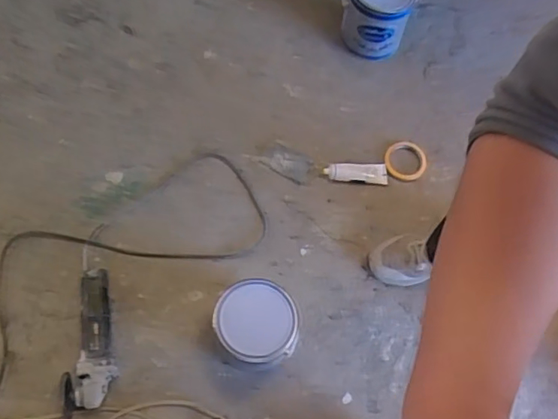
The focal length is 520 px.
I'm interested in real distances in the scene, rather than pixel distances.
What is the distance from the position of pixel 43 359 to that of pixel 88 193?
381mm

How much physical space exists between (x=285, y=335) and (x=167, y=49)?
0.831 m

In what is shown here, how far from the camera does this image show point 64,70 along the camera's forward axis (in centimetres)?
133.7

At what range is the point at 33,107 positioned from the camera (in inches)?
50.14

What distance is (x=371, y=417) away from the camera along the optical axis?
3.409 ft

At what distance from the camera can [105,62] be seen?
134.6 centimetres

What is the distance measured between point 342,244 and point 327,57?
493mm

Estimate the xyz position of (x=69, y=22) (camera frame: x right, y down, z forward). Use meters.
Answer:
(-0.540, -0.475, 1.390)

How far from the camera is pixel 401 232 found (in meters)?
1.192

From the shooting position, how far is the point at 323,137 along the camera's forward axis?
50.04 inches

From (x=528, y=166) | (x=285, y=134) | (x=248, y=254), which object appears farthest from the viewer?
(x=285, y=134)

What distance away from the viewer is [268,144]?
1.272 meters

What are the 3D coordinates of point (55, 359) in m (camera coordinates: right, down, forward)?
(-0.459, 0.308, 1.044)

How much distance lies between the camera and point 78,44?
53.82 inches

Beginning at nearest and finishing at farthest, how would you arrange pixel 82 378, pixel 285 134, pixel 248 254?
1. pixel 82 378
2. pixel 248 254
3. pixel 285 134

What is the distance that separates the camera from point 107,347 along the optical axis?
40.06 inches

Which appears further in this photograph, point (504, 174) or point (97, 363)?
point (97, 363)

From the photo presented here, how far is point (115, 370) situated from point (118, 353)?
57mm

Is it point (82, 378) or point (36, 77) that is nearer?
point (82, 378)

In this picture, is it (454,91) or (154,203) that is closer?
(154,203)

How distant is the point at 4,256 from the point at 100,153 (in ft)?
1.030

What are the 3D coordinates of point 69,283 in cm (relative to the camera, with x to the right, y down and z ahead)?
(-45.0, 16.1, 110.6)

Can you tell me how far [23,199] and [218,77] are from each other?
21.73 inches
